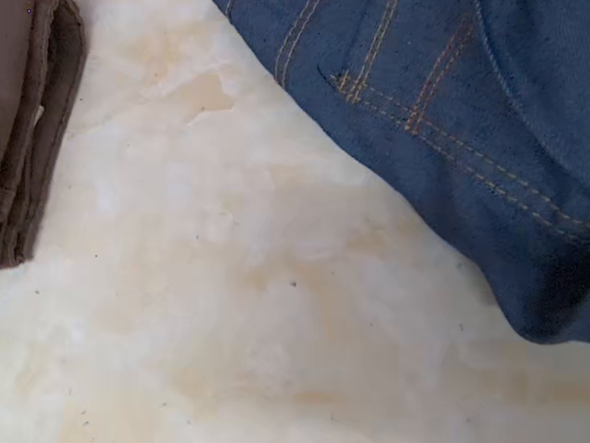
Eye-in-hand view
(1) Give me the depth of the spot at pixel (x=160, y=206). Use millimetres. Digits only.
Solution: 287
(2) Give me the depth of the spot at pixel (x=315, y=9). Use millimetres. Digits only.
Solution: 284
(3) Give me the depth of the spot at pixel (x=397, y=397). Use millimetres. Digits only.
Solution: 244
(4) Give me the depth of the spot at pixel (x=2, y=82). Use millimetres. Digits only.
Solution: 275
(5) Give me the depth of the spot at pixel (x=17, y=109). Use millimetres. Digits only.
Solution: 287
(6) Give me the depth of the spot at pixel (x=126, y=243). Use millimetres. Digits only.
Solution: 279
